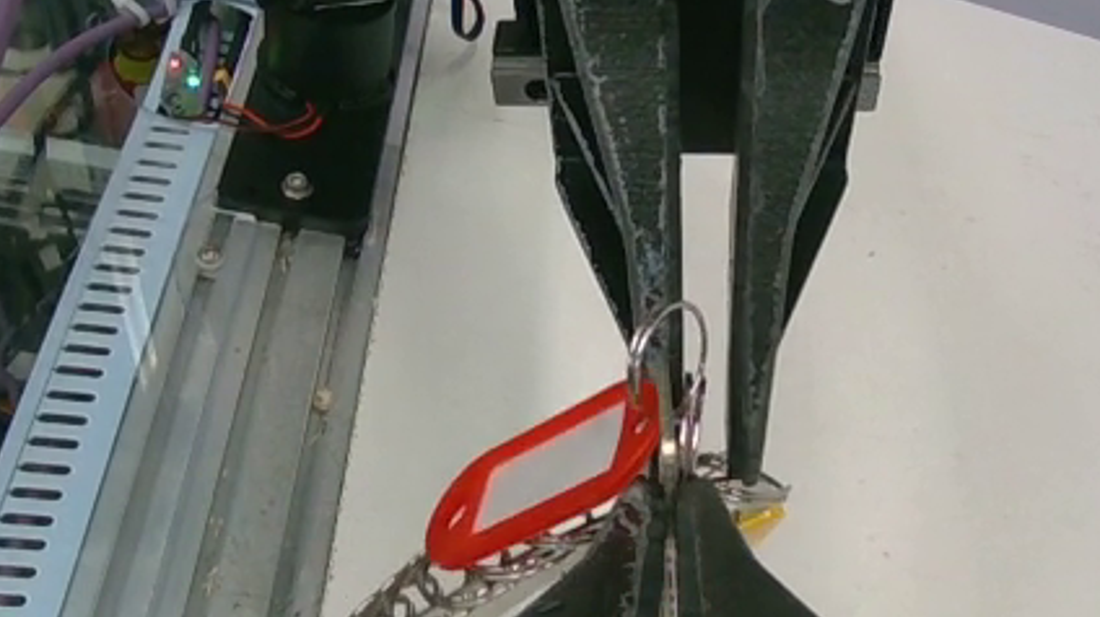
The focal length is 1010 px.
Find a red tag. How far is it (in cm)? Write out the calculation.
Pixel: (566, 465)
Edge pixels: (427, 541), (658, 418)
Span in the image = √((658 − 427)² + (541 − 418)²) = 262 px
Physical span ≈ 4.0 cm
Distance = focal length × physical span / span in the image = 1010 × 4.0 / 262 = 15.4 cm
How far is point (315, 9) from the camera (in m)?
0.46
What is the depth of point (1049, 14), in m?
0.88
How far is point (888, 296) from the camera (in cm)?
58.5
